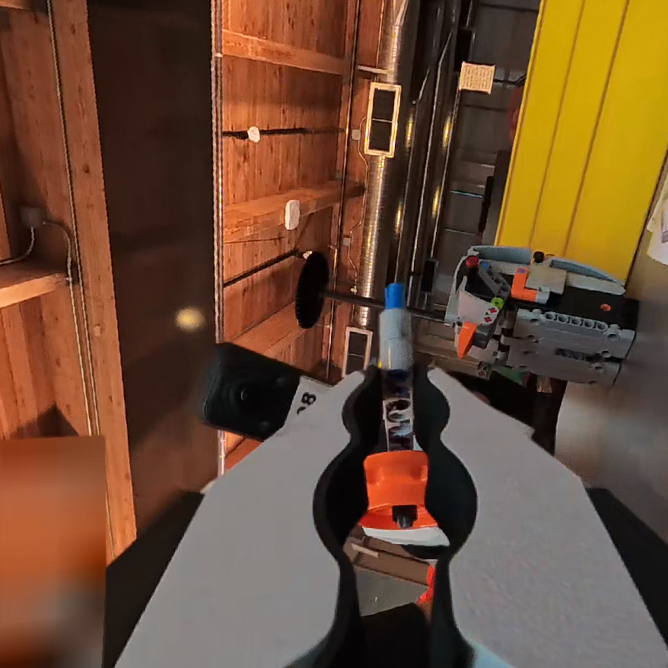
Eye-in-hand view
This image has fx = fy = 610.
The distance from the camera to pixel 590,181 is 0.433 meters.
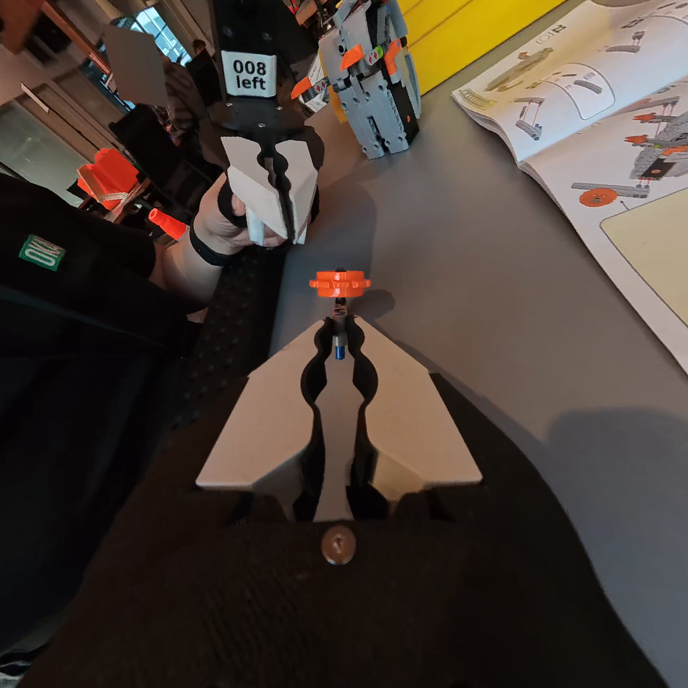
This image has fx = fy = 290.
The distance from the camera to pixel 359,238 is 0.274 meters.
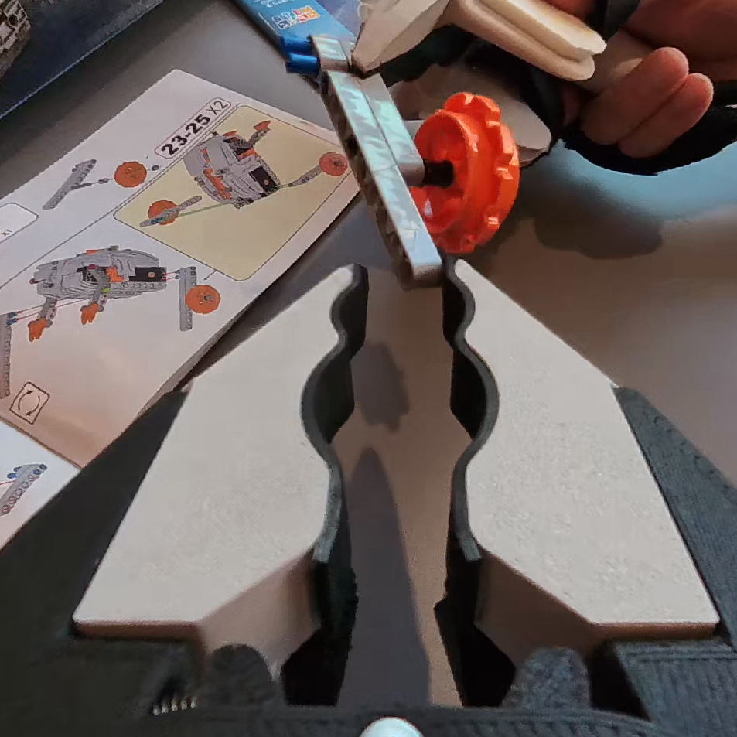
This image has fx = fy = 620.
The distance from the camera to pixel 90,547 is 0.076 meters.
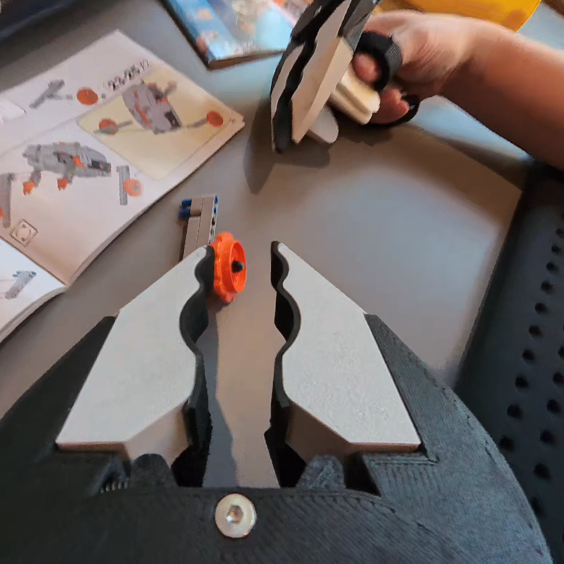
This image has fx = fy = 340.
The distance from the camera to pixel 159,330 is 0.087 meters.
